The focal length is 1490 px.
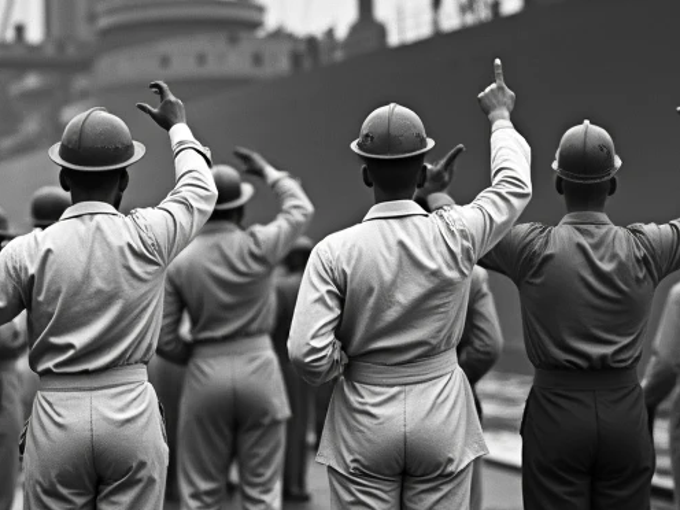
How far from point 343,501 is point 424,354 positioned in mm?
492

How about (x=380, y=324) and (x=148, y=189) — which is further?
(x=148, y=189)

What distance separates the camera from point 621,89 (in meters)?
16.8

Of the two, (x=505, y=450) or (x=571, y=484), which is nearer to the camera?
(x=571, y=484)

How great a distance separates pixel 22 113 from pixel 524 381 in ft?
108

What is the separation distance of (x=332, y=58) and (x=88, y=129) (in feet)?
73.5

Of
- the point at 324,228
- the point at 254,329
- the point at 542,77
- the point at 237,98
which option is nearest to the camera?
the point at 254,329

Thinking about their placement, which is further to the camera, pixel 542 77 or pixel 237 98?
pixel 237 98

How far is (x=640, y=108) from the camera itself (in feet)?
53.7

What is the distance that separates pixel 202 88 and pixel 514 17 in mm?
14719

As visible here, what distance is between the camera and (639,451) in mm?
4652

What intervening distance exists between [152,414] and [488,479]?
5.73 meters

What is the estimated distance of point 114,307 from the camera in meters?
4.42

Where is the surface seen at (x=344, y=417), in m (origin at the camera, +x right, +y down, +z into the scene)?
(0.01, 0.48, 4.46)

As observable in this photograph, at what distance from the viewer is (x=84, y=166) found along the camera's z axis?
14.9ft

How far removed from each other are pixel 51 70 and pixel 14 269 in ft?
124

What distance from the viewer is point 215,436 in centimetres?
633

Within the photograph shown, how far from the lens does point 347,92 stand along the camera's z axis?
2395cm

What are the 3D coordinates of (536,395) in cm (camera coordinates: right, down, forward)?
(62, 44, 476)

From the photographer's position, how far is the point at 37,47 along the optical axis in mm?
41783

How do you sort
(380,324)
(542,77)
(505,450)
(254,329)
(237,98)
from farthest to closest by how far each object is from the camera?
(237,98)
(542,77)
(505,450)
(254,329)
(380,324)

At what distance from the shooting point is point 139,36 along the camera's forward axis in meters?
35.6

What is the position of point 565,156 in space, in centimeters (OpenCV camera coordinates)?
(73, -32, 480)
